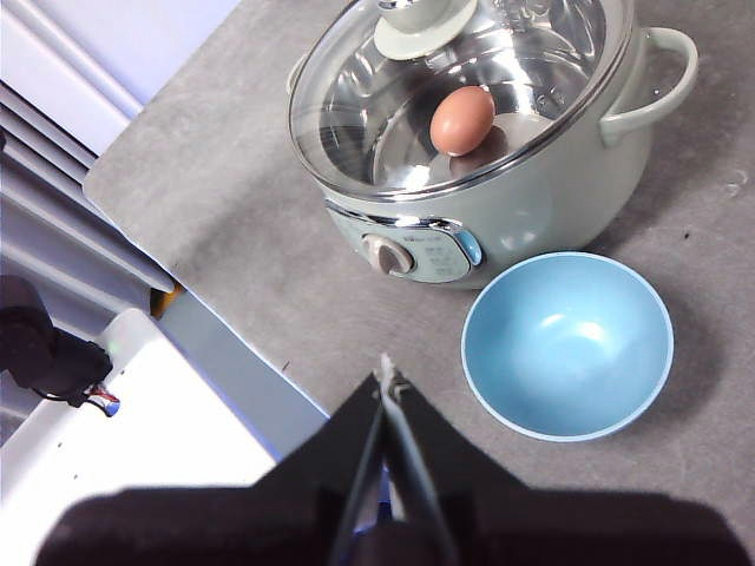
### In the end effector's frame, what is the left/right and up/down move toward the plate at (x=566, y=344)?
12.3 cm right / 9.9 cm down

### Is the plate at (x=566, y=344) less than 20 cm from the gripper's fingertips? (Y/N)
N

